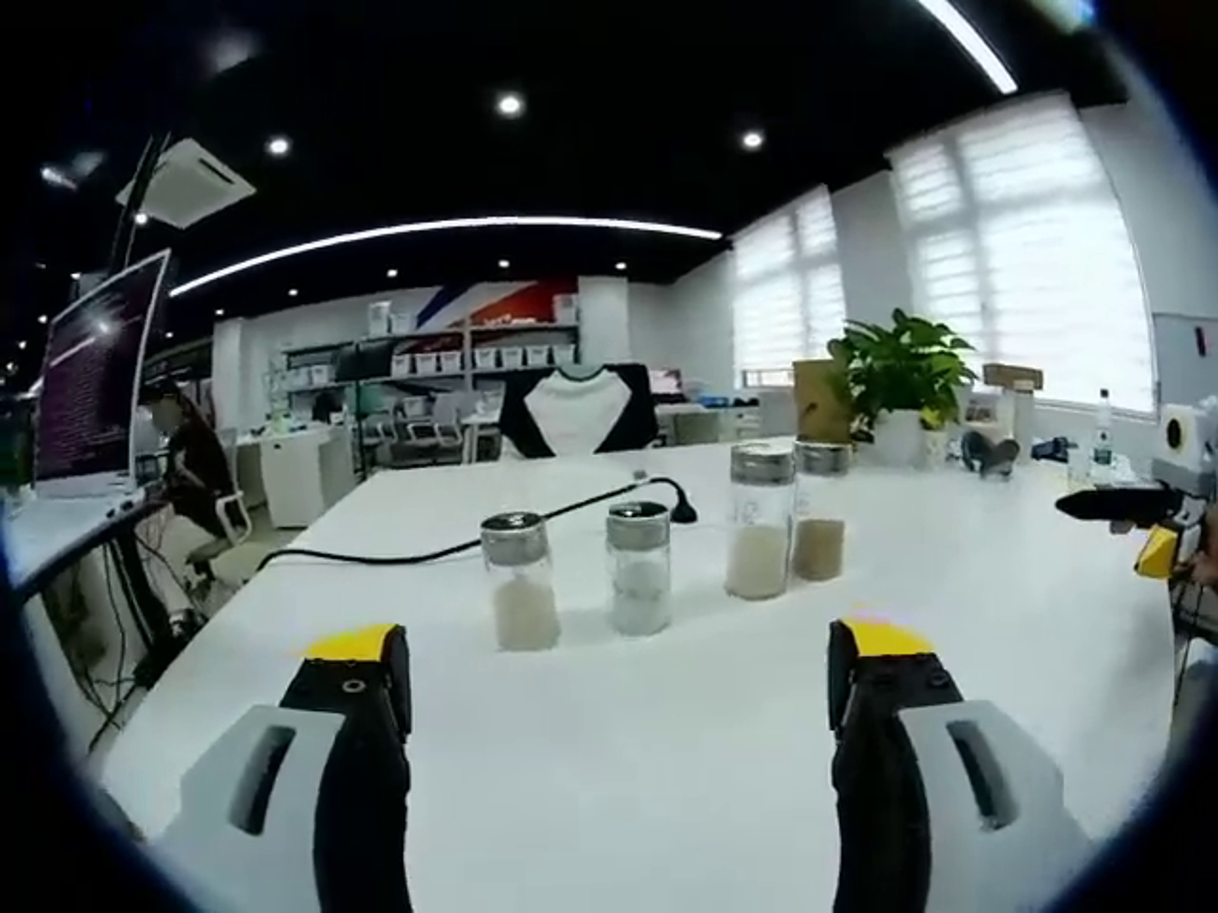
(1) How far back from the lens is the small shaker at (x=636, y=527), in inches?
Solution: 10.1 inches.
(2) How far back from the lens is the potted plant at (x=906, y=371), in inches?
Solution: 27.9 inches.
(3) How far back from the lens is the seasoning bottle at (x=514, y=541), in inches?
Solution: 9.2 inches.
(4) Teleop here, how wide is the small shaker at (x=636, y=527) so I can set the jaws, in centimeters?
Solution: 4.0 centimeters.
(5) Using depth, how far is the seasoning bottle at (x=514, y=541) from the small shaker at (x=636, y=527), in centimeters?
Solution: 7.8 centimeters.
